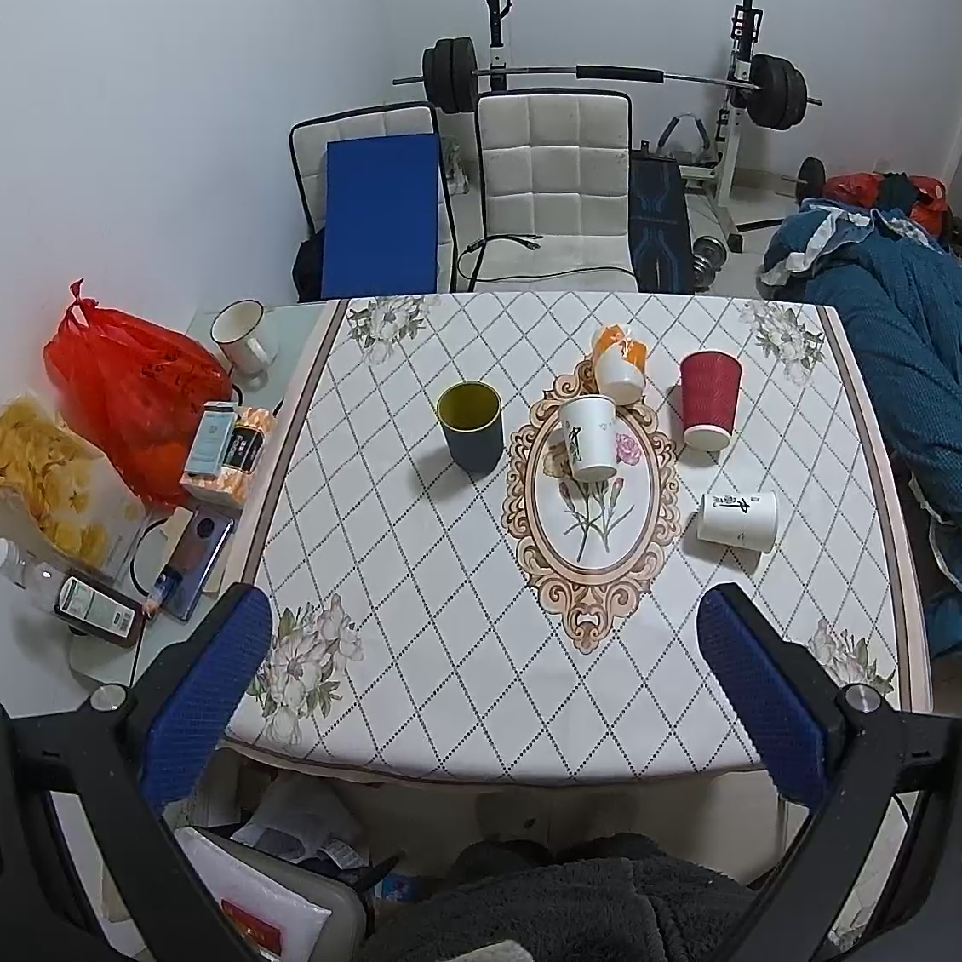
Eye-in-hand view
Q: Could you tell me the width of the orange-and-white cup located at (616, 357)?
A. 1.0 in B. 4.4 in C. 1.7 in D. 2.7 in
A: D. 2.7 in
Q: How far is the orange-and-white cup located at (616, 357) from me, looking through this camera?
A. 17.9 in B. 12.4 in C. 25.9 in D. 37.5 in
A: C. 25.9 in
Q: Work out how far the white paper cup located at (744, 522) is from the camera's viewpoint.
A. 20.7 in B. 11.8 in
A: A. 20.7 in
Q: Who is nearer to the camera, the mug located at (238, 329) or the red plastic bag located at (134, 383)?
A. the red plastic bag B. the mug
A: A. the red plastic bag
